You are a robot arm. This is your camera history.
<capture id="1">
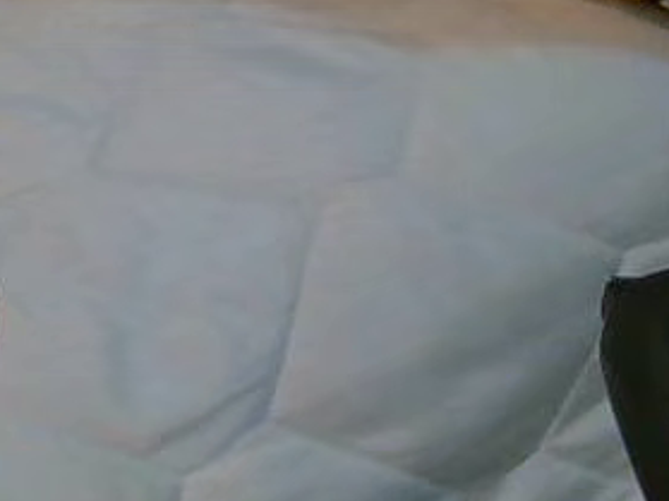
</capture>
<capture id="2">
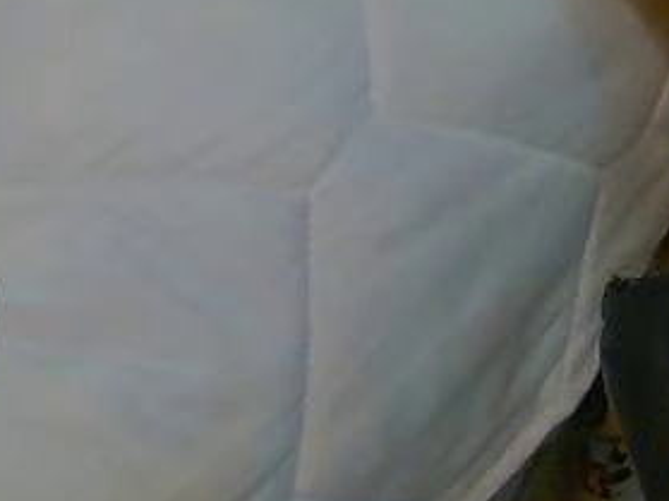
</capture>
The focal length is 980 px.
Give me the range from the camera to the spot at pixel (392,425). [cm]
29.9 centimetres
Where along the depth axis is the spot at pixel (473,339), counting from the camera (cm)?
32.0 centimetres
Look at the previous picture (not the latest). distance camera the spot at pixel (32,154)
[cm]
40.0 centimetres
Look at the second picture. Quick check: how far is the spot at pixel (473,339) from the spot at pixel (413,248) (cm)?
3.9 centimetres
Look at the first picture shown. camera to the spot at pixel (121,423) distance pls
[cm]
33.0 centimetres
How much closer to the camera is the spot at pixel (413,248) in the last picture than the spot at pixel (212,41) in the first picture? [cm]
13.6 centimetres
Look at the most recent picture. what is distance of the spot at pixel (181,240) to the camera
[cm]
27.7 centimetres
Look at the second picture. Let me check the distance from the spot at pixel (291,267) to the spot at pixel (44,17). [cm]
11.7 centimetres
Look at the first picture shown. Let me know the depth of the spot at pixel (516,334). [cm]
37.7 centimetres
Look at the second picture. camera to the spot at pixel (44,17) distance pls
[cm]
30.7 centimetres
